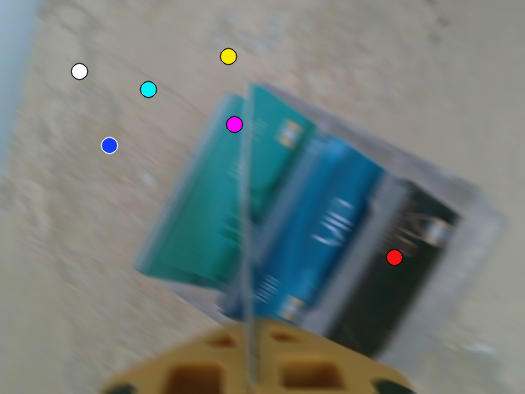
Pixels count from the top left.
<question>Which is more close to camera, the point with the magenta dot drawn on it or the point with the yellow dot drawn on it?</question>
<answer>the point with the magenta dot drawn on it</answer>
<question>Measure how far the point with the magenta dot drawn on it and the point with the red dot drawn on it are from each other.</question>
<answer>9 centimetres</answer>
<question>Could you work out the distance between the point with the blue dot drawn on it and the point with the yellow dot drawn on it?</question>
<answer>11 centimetres</answer>
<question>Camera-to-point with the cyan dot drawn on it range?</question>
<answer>28 centimetres</answer>
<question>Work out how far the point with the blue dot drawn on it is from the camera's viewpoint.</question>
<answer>28 centimetres</answer>
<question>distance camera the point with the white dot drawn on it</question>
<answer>31 centimetres</answer>
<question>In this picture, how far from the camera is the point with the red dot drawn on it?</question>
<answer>16 centimetres</answer>
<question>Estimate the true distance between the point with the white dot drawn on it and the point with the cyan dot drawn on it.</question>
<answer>8 centimetres</answer>
